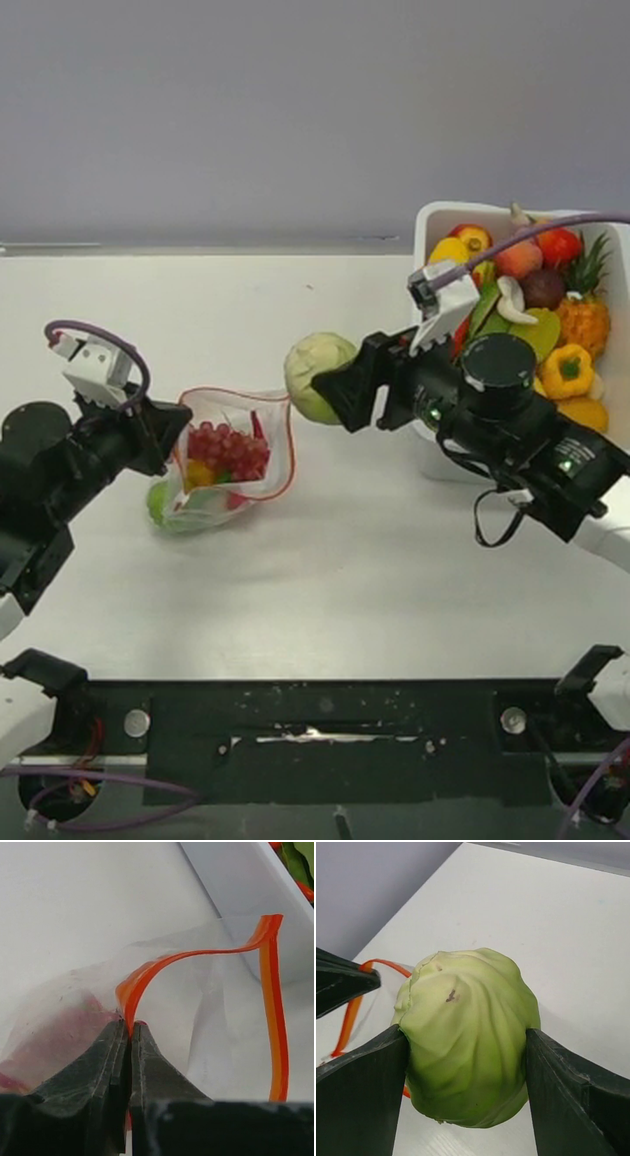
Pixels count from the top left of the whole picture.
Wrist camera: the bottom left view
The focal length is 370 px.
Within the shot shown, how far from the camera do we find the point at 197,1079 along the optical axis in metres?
0.410

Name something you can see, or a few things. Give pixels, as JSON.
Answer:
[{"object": "zipper", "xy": [274, 1018]}]

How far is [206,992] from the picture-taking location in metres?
0.463

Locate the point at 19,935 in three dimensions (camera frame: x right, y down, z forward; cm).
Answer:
(-15.9, -7.4, 42.0)

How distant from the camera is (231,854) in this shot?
448 millimetres

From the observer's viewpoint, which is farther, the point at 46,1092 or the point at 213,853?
the point at 213,853

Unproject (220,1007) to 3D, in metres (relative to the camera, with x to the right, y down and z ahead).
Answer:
(0.077, 0.010, 0.462)

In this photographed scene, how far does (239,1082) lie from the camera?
1.399ft

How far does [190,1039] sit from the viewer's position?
431 millimetres

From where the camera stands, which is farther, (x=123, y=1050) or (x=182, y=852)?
(x=182, y=852)

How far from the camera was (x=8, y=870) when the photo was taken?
1.487 ft

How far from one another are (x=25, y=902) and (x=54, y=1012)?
14.9 cm

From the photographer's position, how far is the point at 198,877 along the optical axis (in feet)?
1.812

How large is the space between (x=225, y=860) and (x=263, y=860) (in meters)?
0.081

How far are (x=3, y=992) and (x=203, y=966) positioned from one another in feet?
0.797

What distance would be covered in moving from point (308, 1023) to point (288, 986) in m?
0.055

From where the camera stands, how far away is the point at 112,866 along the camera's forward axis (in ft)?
1.674

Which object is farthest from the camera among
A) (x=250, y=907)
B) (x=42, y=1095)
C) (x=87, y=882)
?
(x=87, y=882)
